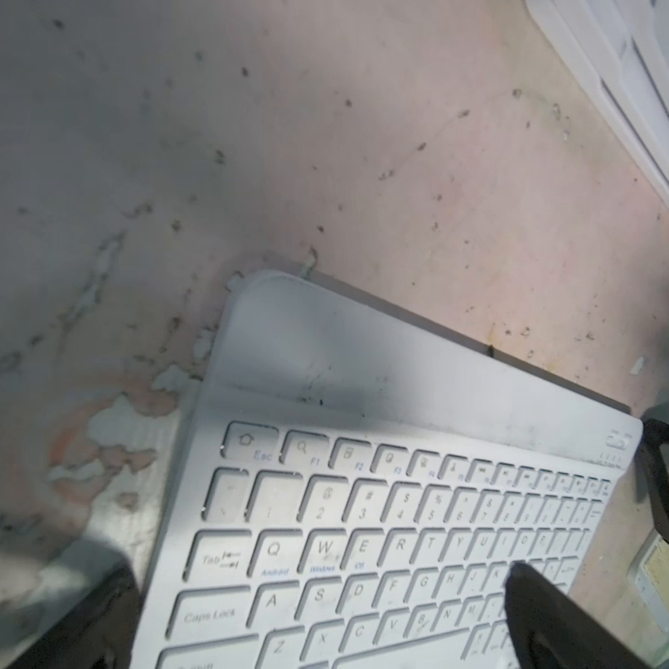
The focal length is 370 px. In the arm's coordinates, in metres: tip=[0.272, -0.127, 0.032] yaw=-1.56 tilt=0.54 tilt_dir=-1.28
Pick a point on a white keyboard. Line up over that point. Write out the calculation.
White keyboard: pixel (346, 533)
Spot straight below the gripper: (292, 523)
Gap right in the picture: about 0.019 m
Gap up in the picture: about -0.012 m
Picture right, in the arm's axes = (cos(yaw), sin(yaw)) = (cos(-1.56), sin(-1.56)) = (0.011, -1.000)
Picture up, in the arm's axes = (-sin(yaw), cos(yaw)) = (1.000, 0.011)
Move = gap right * picture right + gap up * picture up = 0.019 * (0.011, -1.000) + (-0.012) * (1.000, 0.011) = (-0.012, -0.019) m
Goal = tip + move = (0.272, -0.127) + (-0.012, -0.019) = (0.260, -0.146) m
Distance to move = sqrt((-0.012)^2 + (-0.019)^2) = 0.022 m
Lined up before moving (within 0.02 m)? 0.022 >= 0.02, so no
